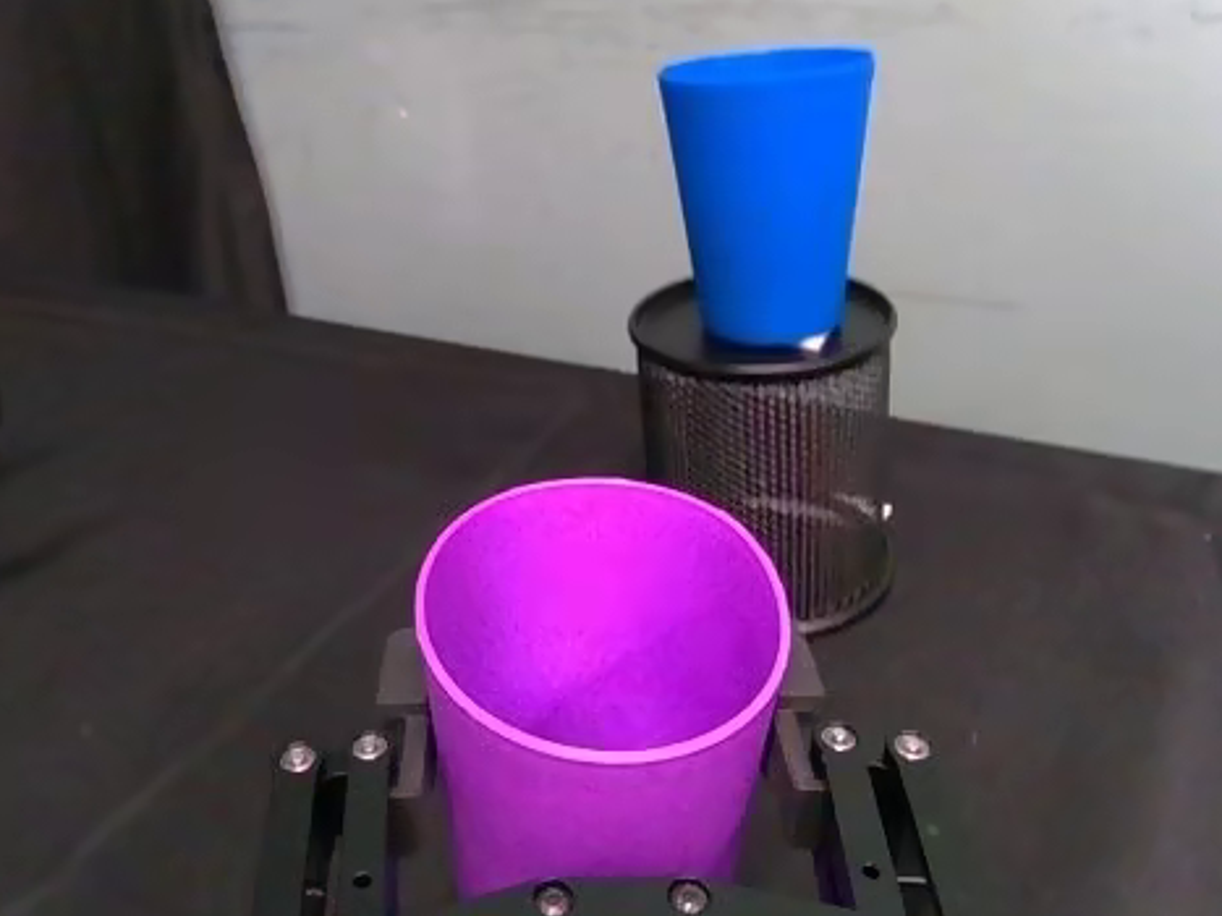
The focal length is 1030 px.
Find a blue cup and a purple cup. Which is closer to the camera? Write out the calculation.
Blue cup: pixel (768, 124), depth ≈ 28.4 cm
Purple cup: pixel (605, 632), depth ≈ 17.0 cm
Compare the depths: 17.0 < 28.4
Closer: purple cup
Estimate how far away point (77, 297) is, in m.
0.758
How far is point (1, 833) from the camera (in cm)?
29.3
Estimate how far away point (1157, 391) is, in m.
0.651
